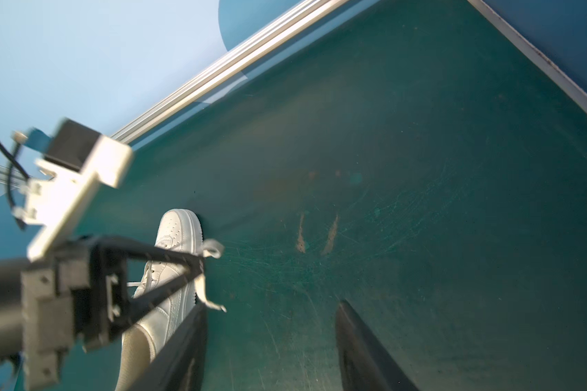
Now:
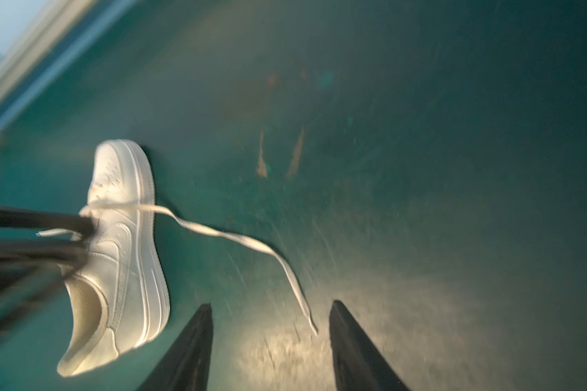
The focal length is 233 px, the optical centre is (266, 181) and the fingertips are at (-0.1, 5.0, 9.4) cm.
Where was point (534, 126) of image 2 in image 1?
[532, 233]
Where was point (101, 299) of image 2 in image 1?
[151, 350]
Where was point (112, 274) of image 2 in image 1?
[163, 327]
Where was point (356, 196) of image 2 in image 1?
[385, 278]
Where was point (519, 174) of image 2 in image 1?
[527, 273]
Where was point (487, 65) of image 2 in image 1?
[486, 181]
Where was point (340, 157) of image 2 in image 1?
[370, 242]
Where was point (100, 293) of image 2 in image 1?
[151, 343]
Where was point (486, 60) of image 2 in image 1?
[484, 177]
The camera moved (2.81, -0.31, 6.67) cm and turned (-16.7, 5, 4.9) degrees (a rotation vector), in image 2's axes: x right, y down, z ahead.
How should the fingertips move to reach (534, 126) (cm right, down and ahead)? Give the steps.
Match in image 1: (532, 233)
Lens distortion: small
With the camera's turn undone = (532, 233) rotated by (16.7, -5, -4.9) degrees = (488, 143)
Shift in x = 488 - 534 = -46 px
Pixels from centre = 488 - 266 = 222 px
Depth = (focal length * move right - pixels from centre * move ahead) / shift = (233 * 2.81 - 222 * 6.67) / (-46) = (654.73 - 1480.74) / (-46) = -826.01 / (-46) = 18.0 cm
Right of the camera ≈ 20.8 cm
Down from the camera ≈ -3.8 cm
Offset = (right, down, depth) - fingertips = (20.8, -3.8, 18.0) - (-0.1, 5.0, 9.4) = (20.9, -8.8, 8.6) cm
Between the fingers? no
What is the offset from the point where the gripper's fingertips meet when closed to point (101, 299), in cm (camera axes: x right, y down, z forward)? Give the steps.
Match in image 1: (151, 350)
Lens distortion: small
With the camera's turn undone = (151, 350) rotated by (16.7, -5, -4.9) degrees = (155, 275)
Shift in x = 155 - 101 = 54 px
Pixels from centre = 155 - 266 = -111 px
Depth = (focal length * move right - pixels from centre * move ahead) / shift = (233 * 2.81 - (-111) * 6.67) / 54 = (654.73 - (-740.37)) / 54 = 1395.1 / 54 = 25.8 cm
Right of the camera ≈ -18.3 cm
Down from the camera ≈ 12.4 cm
Offset = (right, down, depth) - fingertips = (-18.3, 12.4, 25.8) - (-0.1, 5.0, 9.4) = (-18.2, 7.4, 16.4) cm
Between the fingers? no
